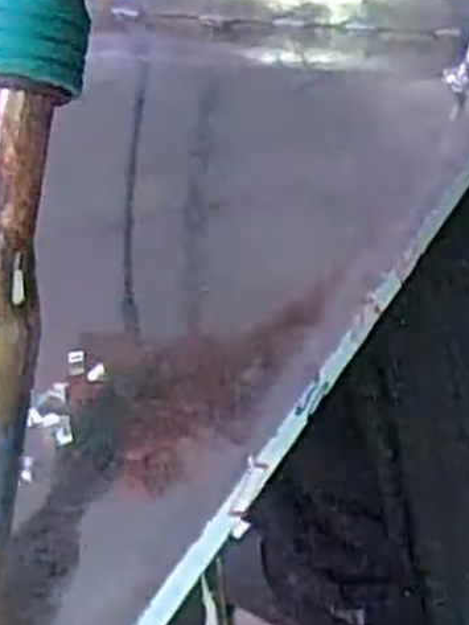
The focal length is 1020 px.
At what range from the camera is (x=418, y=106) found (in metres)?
0.466

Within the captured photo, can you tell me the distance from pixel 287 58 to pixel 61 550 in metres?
0.241

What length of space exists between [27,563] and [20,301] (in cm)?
8.6

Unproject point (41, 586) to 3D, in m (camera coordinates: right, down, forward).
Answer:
(-0.057, 0.079, 0.306)

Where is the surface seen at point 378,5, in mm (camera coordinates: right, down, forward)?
(65, -138, 453)

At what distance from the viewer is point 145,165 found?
18.74 inches

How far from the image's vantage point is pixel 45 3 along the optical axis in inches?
10.07

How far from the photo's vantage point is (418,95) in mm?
462

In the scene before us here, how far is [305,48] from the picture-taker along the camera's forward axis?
45.2 cm

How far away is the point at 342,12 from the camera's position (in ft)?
1.487

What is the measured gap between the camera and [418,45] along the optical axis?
455 millimetres

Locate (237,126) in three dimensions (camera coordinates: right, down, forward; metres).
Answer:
(0.001, -0.086, 0.467)

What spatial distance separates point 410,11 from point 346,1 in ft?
0.095

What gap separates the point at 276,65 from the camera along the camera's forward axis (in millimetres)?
448

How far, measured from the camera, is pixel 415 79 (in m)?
0.457

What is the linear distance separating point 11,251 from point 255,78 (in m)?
0.220
